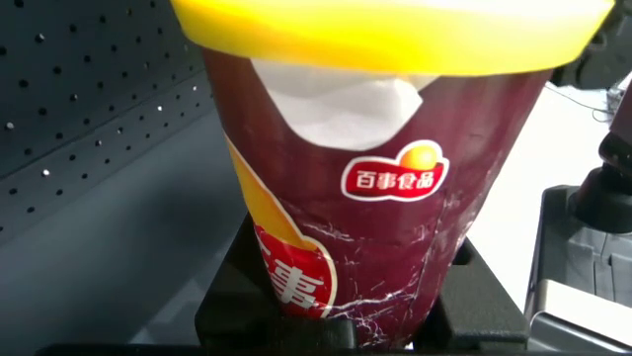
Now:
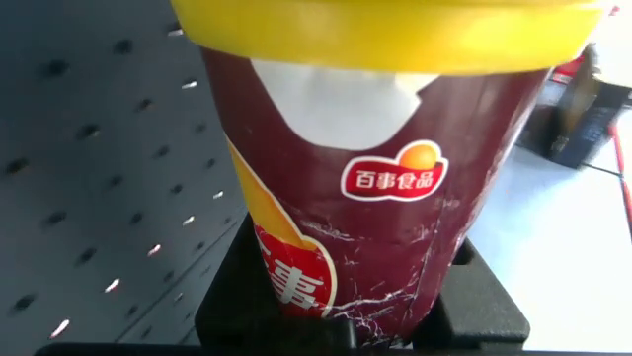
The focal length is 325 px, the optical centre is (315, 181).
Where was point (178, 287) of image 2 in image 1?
[140, 109]
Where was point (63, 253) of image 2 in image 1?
[75, 51]
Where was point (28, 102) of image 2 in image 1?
out of view
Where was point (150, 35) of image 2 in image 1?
out of view
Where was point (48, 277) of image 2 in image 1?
[68, 61]
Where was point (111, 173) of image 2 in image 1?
[100, 14]
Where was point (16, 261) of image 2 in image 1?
[54, 44]
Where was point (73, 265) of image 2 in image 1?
[80, 61]
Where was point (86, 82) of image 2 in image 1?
out of view
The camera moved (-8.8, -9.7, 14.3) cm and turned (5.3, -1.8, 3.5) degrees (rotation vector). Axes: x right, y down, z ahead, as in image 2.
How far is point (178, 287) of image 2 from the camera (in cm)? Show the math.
Same point in image 1: (140, 109)
Lens distortion: small
Without the rotation = (140, 109) rotated by (-5.3, 1.8, -3.5) degrees = (152, 151)
Disparity in y = 151 - 287 = -136 px
Pixels from centre = 151 - 181 = -30 px
Depth = (focal length * move down - pixels from centre * move ahead) / disparity = (325 * (-9.7) - (-30) * 14.3) / (-136) = (-3152.5 - (-429)) / (-136) = -2723.5 / (-136) = 20.0 cm
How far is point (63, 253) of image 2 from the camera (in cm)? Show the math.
Same point in image 1: (75, 51)
Lens distortion: small
Without the rotation = (75, 51) rotated by (-5.3, 1.8, -3.5) degrees = (91, 101)
Disparity in y = 101 - 253 = -152 px
Pixels from centre = 101 - 181 = -80 px
Depth = (focal length * move down - pixels from centre * move ahead) / disparity = (325 * (-9.7) - (-80) * 14.3) / (-152) = (-3152.5 - (-1144)) / (-152) = -2008.5 / (-152) = 13.2 cm
